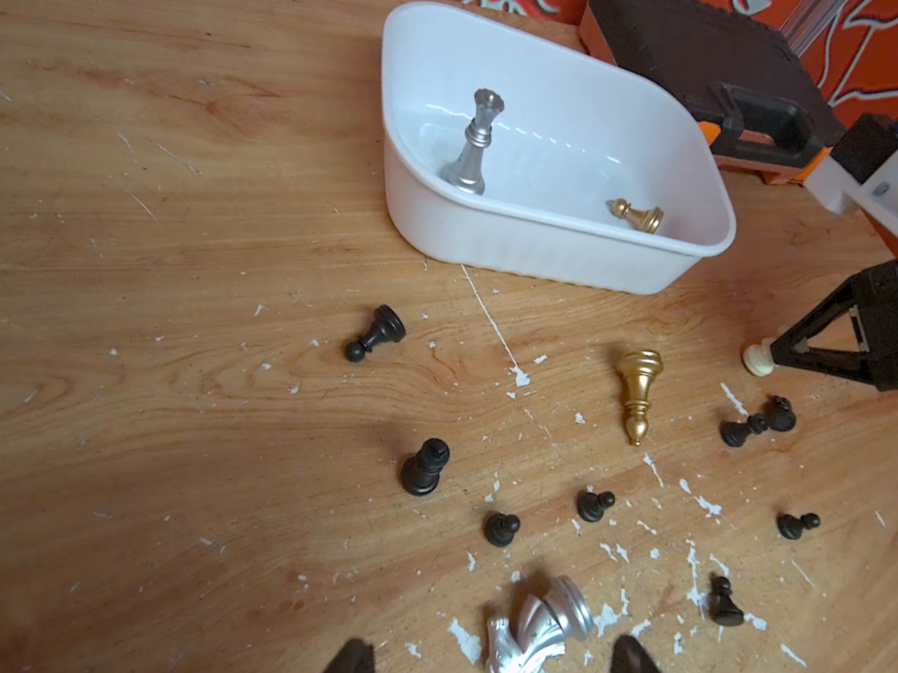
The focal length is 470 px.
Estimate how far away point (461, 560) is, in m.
0.230
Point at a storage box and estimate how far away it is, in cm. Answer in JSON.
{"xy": [536, 238], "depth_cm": 27.8}
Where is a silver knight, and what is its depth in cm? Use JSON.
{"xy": [536, 634], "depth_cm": 21.1}
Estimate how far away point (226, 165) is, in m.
0.276
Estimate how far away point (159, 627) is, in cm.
17.9
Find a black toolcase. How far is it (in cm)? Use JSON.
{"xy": [702, 56], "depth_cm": 44.2}
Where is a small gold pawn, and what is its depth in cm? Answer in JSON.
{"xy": [636, 215], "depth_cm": 37.7}
